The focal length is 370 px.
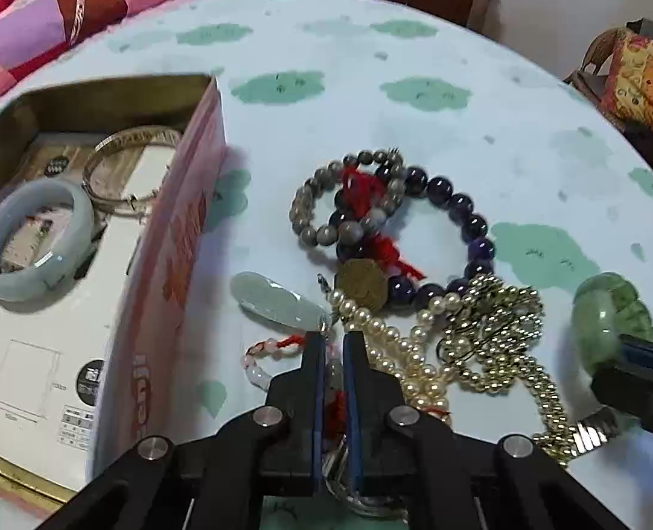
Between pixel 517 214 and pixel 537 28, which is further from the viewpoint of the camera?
pixel 537 28

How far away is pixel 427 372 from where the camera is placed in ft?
0.42

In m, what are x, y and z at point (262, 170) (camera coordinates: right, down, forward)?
(-0.034, -0.050, 0.192)

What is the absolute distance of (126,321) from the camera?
3.55 inches

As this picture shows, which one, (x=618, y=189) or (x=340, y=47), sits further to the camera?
(x=340, y=47)

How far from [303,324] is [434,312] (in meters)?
0.05

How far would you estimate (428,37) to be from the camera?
0.986 ft

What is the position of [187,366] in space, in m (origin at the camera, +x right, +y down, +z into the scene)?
(-0.052, 0.039, 0.130)

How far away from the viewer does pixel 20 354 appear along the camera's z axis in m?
0.12

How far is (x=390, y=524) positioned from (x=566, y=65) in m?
1.98

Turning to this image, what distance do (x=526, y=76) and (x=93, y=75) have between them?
39.0cm

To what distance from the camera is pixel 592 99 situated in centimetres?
72.9

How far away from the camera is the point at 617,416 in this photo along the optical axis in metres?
0.11

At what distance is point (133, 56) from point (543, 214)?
340 millimetres

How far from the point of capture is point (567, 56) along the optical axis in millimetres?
1298

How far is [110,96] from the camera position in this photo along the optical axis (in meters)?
0.17

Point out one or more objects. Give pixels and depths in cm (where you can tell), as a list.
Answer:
- pale jade pendant [275,302]: 14.2 cm
- gold chain [501,338]
- pale bangle [34,239]
- pink tin box [169,266]: 12.3 cm
- dark bead bracelet [453,217]
- thin metal bangle [127,169]

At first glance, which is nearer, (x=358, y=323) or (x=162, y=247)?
(x=162, y=247)
